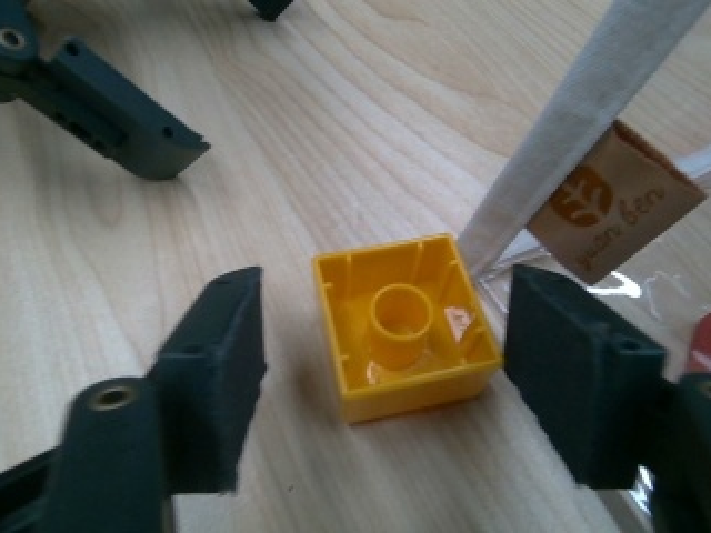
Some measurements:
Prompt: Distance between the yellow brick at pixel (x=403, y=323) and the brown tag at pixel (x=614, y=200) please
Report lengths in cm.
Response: 4.4 cm

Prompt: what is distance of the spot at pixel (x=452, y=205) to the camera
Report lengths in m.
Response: 0.142 m

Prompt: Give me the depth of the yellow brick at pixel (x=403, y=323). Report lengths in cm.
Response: 10.0 cm

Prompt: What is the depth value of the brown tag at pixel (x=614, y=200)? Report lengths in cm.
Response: 8.4 cm

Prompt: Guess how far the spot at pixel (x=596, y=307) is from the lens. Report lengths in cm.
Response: 7.4 cm

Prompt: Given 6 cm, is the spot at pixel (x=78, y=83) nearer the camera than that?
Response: nope

